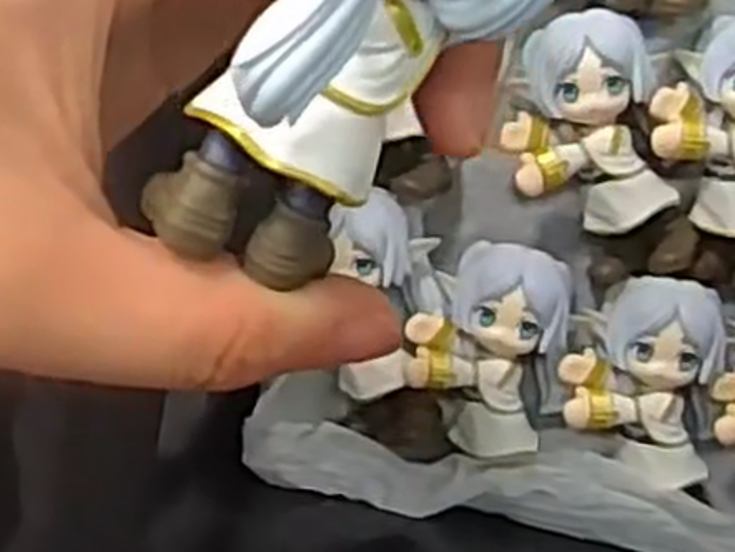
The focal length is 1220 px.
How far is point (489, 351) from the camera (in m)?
0.281
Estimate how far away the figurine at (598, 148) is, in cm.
28.4
